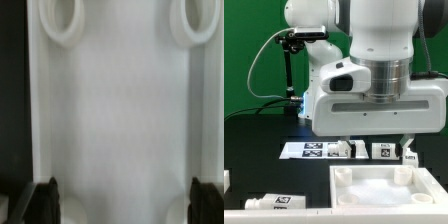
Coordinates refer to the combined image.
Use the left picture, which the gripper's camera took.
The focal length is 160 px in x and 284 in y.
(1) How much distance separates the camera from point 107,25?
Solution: 15.5cm
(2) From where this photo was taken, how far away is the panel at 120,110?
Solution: 16.0cm
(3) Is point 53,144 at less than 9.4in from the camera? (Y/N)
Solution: Y
